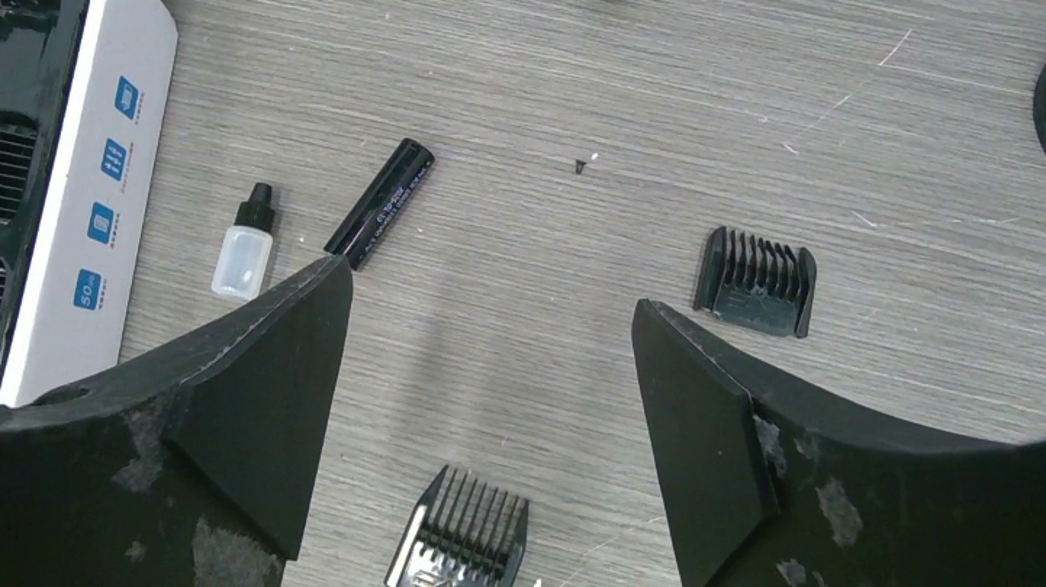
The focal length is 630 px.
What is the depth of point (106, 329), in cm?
27.7
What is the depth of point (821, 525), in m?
0.064
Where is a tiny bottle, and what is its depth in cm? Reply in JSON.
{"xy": [248, 239], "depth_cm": 28.1}
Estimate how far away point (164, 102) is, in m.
0.316
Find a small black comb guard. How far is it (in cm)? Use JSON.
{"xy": [758, 279], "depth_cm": 27.9}
